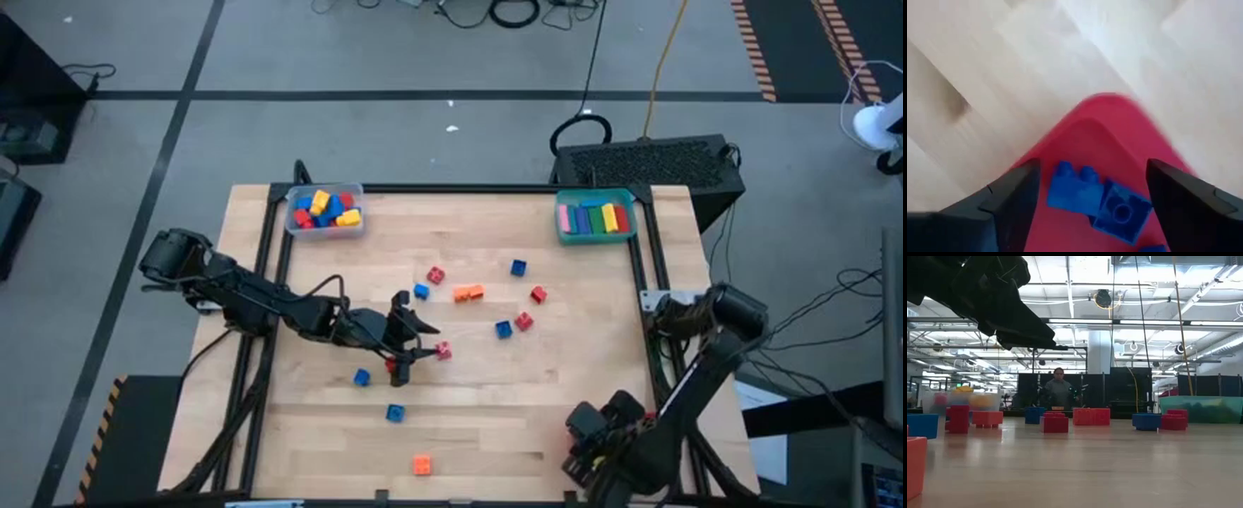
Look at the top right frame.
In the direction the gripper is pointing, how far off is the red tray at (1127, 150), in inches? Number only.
2.2
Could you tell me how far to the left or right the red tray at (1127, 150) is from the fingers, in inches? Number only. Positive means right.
1.2
